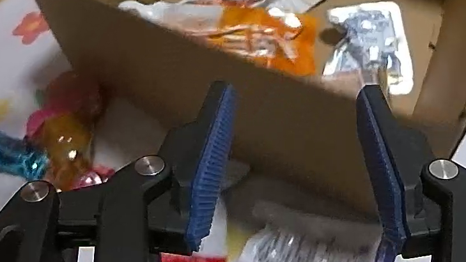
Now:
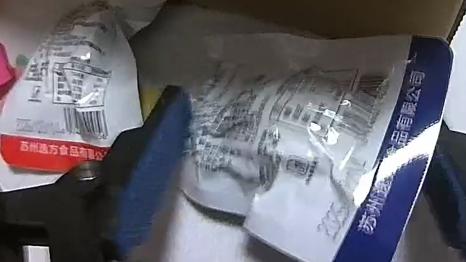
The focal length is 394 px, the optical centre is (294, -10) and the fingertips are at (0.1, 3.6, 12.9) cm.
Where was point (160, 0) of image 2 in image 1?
[242, 172]
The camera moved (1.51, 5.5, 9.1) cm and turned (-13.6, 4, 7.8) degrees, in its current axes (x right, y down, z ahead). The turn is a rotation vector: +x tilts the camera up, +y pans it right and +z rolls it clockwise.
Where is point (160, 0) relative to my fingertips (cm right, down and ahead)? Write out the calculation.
Match in image 1: (242, 172)
Lens distortion: large, but it has little effect on this depth
Corrected for the turn = (242, 172) rotated by (13.6, -4, -7.8) degrees = (236, 76)
Shift in x = 236 - 160 = 76 px
Pixels from centre = 236 - 294 = -58 px
Depth = (focal length × move right - pixels from centre × move ahead) / shift = (394 × 1.51 - (-58) × 9.1) / 76 = (594.94 - (-527.8)) / 76 = 1122.74 / 76 = 14.8 cm
Right of the camera ≈ -5.2 cm
Down from the camera ≈ 0.4 cm
Offset = (right, down, depth) - fingertips = (-5.2, 0.4, 14.8) - (0.1, 3.6, 12.9) = (-5.3, -3.2, 1.9) cm
Would the fingertips close on that exact spot? no
